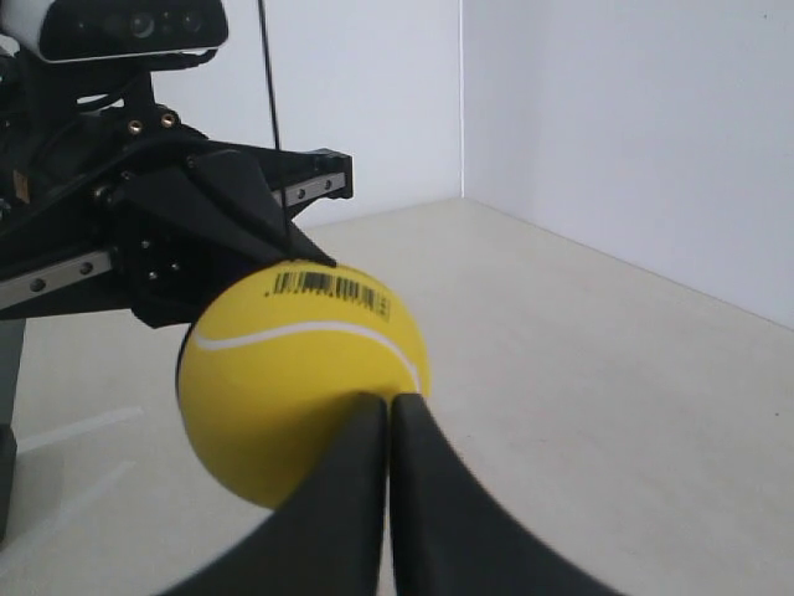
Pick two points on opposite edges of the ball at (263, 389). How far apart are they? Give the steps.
Actual size ≈ 5.1 cm
Opposite edges: (191, 443), (393, 294)
Apparent size = sqrt((393 - 191)^2 + (443 - 294)^2) = 251 px
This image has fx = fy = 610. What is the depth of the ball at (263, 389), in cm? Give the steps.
Depth = focal length * actual size / apparent size = 610 * 5.1 / 251 = 12.4 cm
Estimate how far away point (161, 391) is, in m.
0.554
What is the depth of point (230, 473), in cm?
11.7
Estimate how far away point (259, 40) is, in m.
0.806
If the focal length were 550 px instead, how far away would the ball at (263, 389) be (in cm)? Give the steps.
Depth = focal length * actual size / apparent size = 550 * 5.1 / 251 = 11.2 cm
